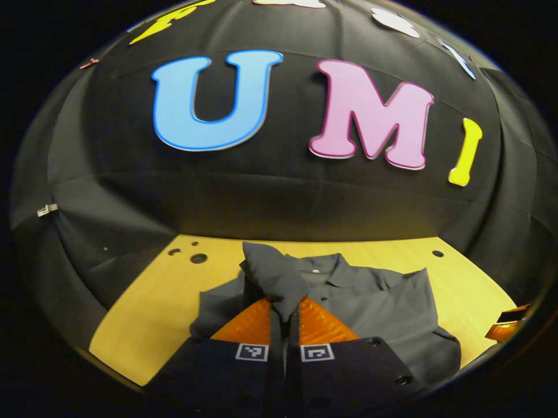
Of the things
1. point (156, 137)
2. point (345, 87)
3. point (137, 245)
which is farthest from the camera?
point (137, 245)

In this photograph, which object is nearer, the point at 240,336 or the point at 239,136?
the point at 240,336

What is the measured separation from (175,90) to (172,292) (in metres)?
0.550

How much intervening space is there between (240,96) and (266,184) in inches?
10.15

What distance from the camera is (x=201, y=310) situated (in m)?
0.303

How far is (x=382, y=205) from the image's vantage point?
0.497m

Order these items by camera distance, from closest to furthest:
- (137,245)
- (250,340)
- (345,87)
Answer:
(250,340) → (345,87) → (137,245)

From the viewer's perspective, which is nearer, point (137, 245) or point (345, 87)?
point (345, 87)

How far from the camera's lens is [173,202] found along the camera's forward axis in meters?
0.501

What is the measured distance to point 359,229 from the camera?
1.799ft

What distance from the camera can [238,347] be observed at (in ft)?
0.202

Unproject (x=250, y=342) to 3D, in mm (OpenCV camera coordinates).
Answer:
(-15, 76, 71)

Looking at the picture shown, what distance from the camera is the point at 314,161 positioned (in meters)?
0.433

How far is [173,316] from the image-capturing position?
11.04 inches

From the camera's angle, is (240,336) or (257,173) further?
(257,173)

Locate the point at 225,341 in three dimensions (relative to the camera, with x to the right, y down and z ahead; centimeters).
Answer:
(-2.7, 7.2, 6.6)

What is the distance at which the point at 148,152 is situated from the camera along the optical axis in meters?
0.395

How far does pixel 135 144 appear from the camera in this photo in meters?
0.373

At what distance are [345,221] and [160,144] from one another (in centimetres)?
57.9

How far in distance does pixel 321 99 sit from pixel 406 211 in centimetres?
46.7

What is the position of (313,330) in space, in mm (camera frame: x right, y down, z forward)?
(19, 77, 81)

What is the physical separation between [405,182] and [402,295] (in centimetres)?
35.8

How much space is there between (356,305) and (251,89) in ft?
1.935
